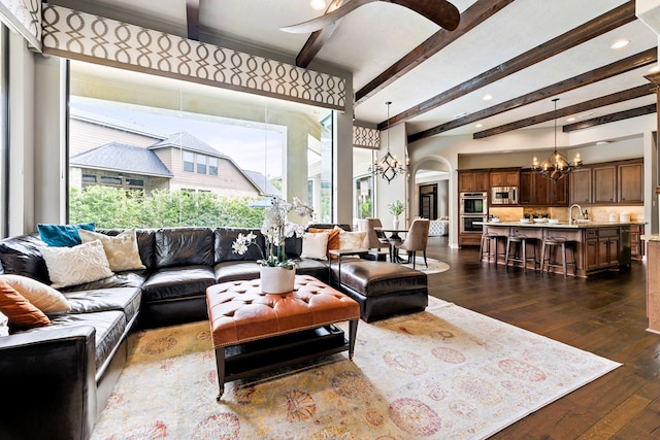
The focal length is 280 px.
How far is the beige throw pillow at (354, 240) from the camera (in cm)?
387.7
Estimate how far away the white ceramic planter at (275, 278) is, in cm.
211.7
